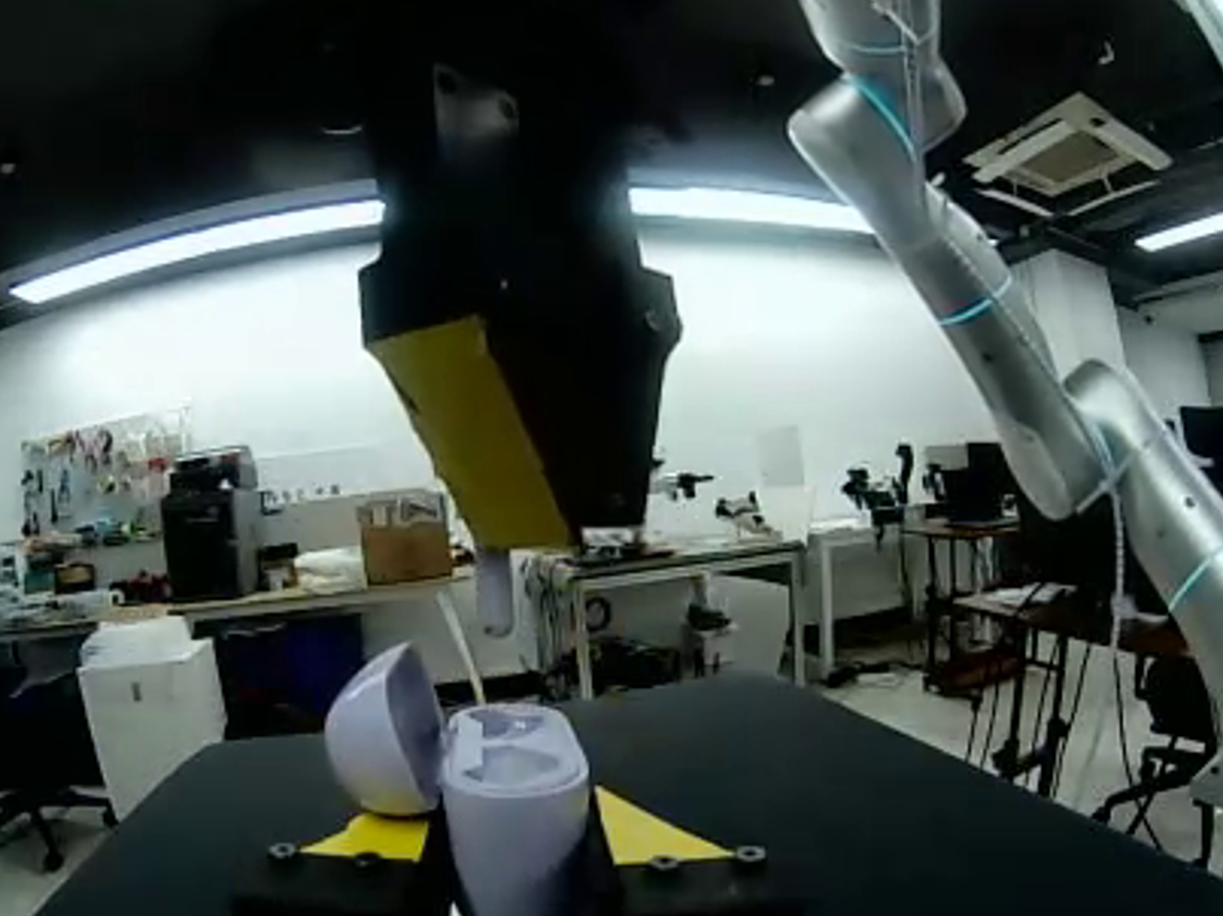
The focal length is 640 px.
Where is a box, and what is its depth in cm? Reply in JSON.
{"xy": [405, 526], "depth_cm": 244.7}
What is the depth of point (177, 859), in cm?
39.4
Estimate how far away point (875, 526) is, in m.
2.699
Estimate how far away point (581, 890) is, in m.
0.105
